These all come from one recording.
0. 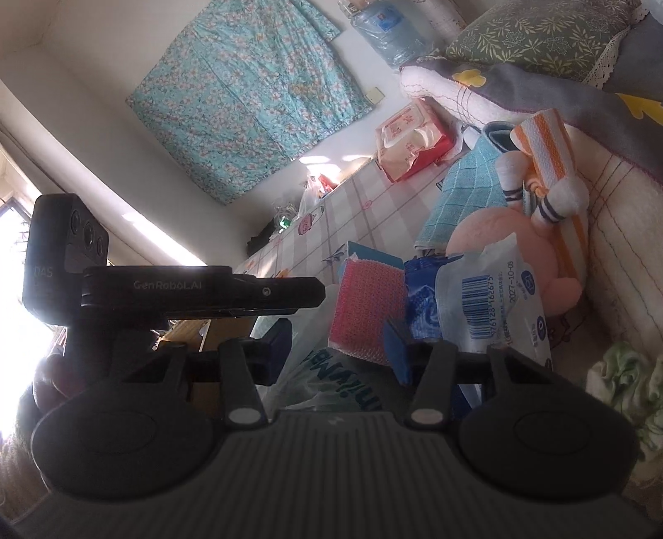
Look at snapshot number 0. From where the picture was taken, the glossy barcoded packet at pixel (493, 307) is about 14.3 cm away.
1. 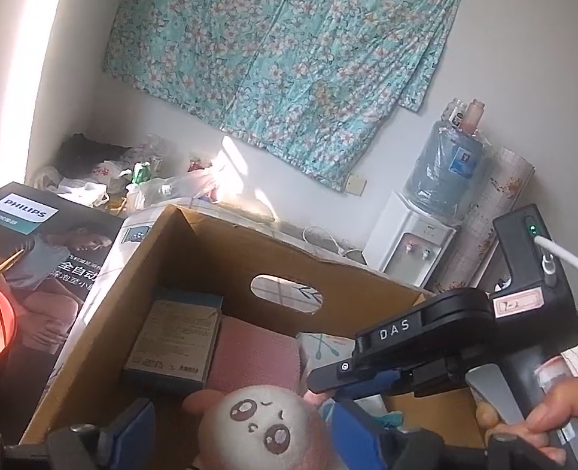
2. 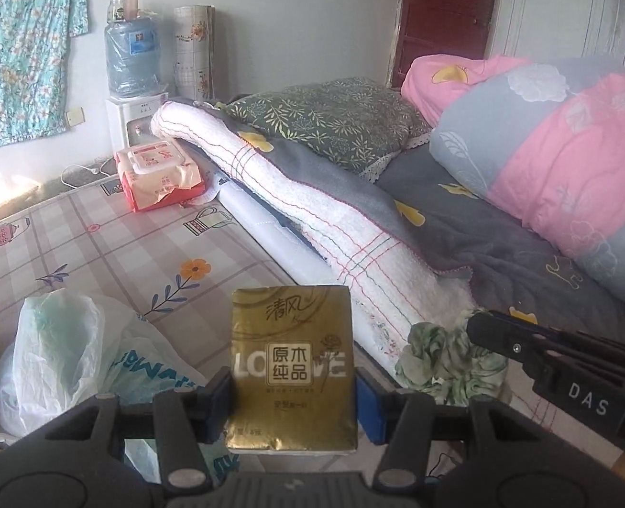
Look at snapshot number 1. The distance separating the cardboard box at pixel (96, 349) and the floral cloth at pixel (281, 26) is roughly 182.0 cm.
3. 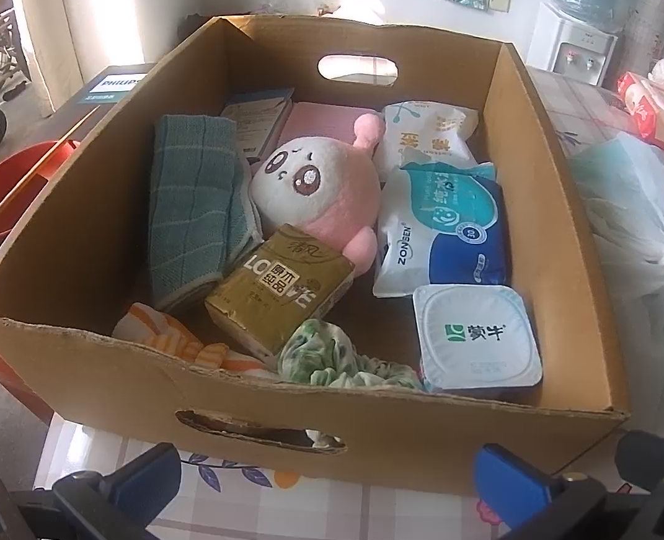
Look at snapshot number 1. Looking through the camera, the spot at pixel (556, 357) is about 27.0 cm away.
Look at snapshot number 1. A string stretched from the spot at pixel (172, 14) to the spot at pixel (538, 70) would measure 169.2 cm.
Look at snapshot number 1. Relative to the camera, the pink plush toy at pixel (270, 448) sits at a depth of 27.4 cm.
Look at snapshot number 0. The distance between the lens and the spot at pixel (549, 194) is 15.8 cm.
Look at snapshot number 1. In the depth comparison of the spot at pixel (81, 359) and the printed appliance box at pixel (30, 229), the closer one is the spot at pixel (81, 359).
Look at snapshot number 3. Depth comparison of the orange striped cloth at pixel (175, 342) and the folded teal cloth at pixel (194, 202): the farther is the folded teal cloth.
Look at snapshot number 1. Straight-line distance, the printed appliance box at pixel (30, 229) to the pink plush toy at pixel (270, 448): 51.0 cm.
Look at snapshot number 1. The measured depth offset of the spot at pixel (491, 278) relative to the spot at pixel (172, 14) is 46.7 cm.
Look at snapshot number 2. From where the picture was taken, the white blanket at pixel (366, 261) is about 36.6 cm away.
